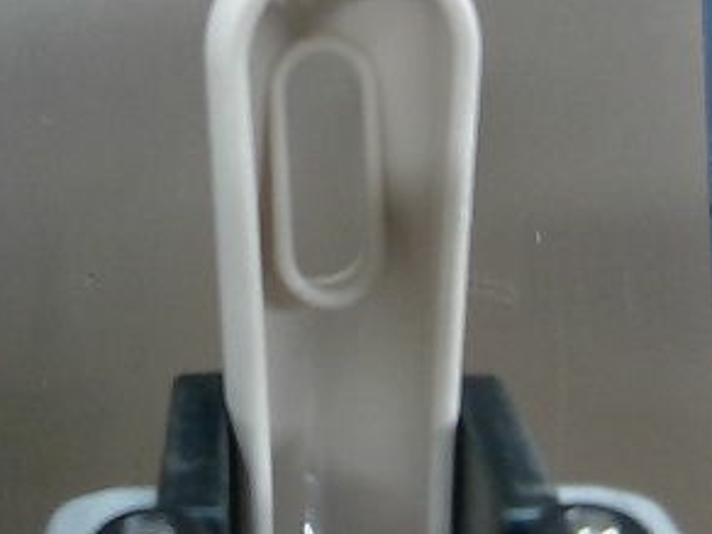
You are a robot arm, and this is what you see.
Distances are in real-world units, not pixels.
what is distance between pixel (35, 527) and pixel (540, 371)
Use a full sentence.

The vector from pixel (35, 527) to pixel (540, 371) has a length of 11.3 centimeters.

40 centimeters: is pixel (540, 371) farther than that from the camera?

No.

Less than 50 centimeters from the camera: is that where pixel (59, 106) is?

Yes.

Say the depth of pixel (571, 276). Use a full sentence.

From the lens, pixel (571, 276) is about 24.8 centimeters away.

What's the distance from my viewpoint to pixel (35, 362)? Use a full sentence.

Pixel (35, 362) appears at a camera distance of 23.9 centimeters.

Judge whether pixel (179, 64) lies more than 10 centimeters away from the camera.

Yes.

